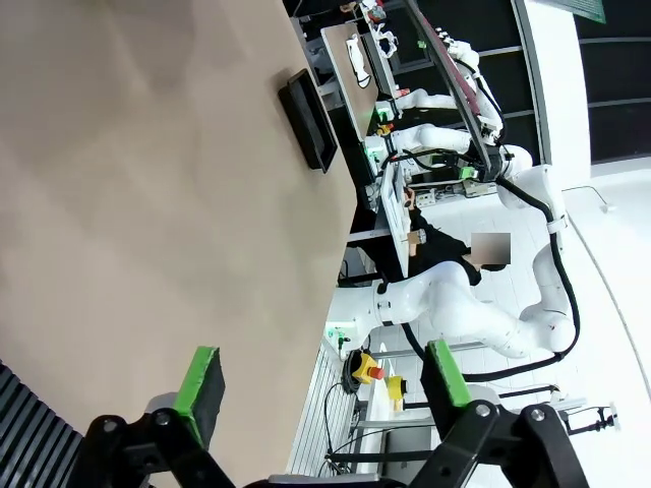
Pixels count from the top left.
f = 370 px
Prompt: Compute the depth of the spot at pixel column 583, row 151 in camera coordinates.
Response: 3.139 m

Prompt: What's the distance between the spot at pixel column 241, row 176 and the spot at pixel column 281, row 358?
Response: 0.248 m

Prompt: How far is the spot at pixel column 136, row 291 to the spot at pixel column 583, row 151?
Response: 4.206 m

